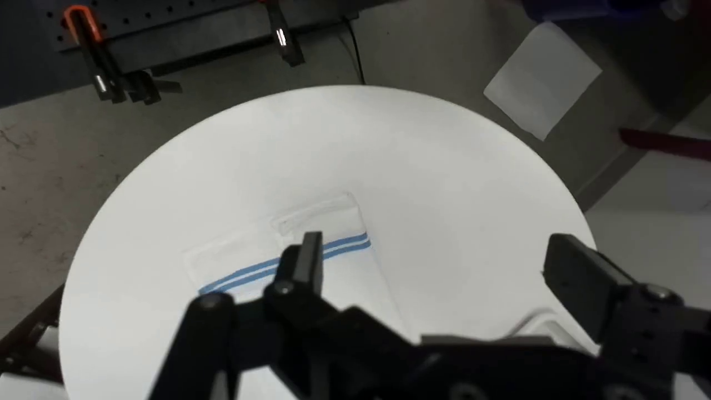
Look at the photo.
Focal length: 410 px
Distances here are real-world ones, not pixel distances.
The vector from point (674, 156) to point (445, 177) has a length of 38 in.
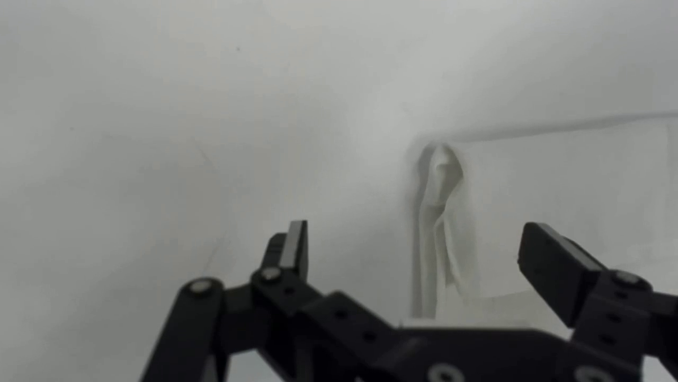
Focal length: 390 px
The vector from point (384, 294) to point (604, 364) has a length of 7 in.
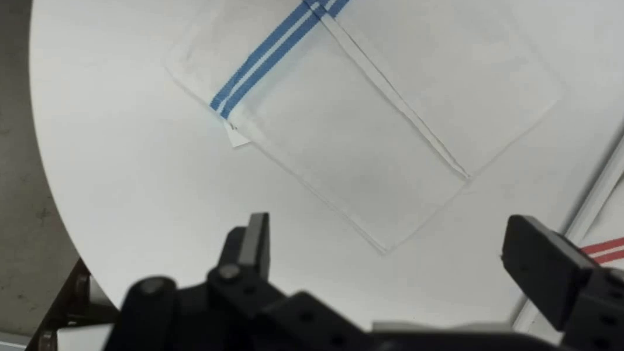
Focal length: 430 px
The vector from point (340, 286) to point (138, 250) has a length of 10 in.
